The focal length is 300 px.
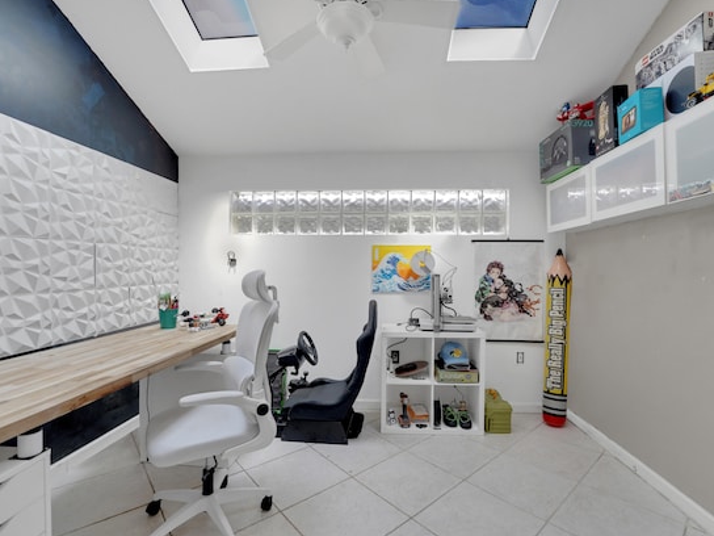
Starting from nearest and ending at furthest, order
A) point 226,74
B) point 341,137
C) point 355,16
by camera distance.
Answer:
point 355,16 < point 226,74 < point 341,137

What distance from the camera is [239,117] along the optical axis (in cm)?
265

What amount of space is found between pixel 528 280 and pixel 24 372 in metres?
3.49

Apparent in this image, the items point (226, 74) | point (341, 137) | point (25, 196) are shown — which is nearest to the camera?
point (25, 196)

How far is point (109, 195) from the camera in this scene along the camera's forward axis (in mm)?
2267

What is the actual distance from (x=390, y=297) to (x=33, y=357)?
2.46m

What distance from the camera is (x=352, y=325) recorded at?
2.98 metres

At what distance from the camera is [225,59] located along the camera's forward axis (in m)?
2.35

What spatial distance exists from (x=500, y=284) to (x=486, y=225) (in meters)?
0.60

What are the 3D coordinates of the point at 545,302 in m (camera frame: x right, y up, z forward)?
(1.80, -0.33, 2.80)

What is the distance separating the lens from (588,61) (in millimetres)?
2112

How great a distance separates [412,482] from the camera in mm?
1457

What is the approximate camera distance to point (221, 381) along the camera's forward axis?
70.2 inches

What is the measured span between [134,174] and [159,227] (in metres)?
0.49

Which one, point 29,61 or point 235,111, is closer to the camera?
point 29,61

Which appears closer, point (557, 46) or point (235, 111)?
point (557, 46)

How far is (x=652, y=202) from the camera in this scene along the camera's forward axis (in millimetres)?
1616

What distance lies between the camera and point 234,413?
1424 millimetres

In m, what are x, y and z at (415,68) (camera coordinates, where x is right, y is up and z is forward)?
(0.43, 1.45, 2.21)

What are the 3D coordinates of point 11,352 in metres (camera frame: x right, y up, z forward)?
(-1.89, -0.47, 1.72)

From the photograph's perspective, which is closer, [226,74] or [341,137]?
[226,74]

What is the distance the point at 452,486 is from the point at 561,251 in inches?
86.3

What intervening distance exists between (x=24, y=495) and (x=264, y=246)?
8.34ft
